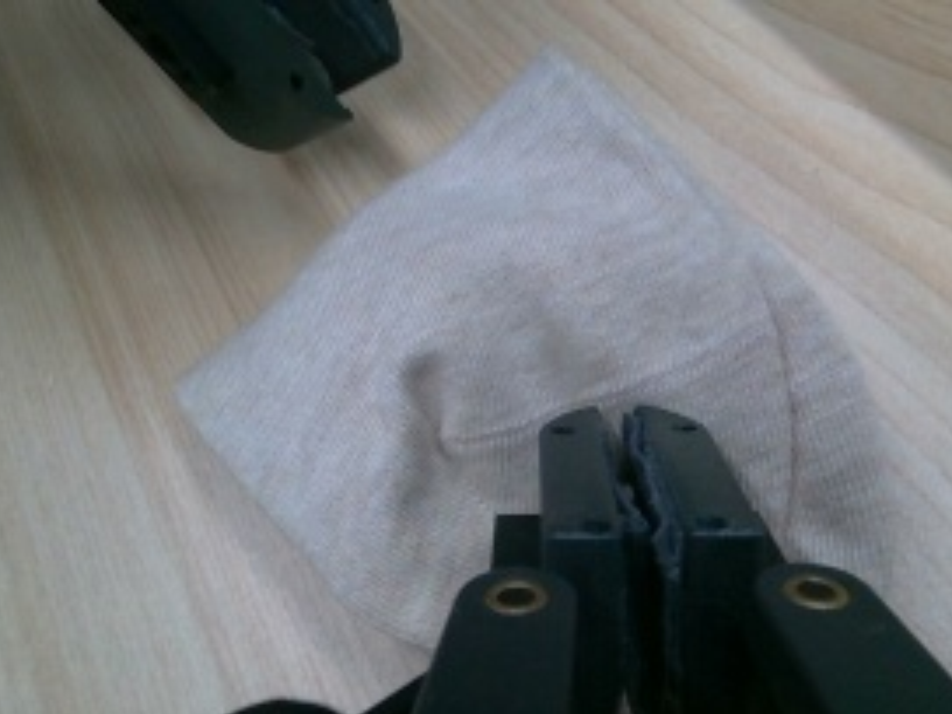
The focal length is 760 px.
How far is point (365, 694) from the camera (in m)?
0.107
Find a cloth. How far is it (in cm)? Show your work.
Location: (544, 285)
Edges: (367, 614), (781, 259)
Size in the image = √((781 − 367)² + (614 − 259)²) = 545 px
Actual size ≈ 7.8 cm
Depth = focal length × actual size / size in the image = 760 × 7.8 / 545 = 10.9 cm
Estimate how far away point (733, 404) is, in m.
0.102
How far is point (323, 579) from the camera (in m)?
0.119
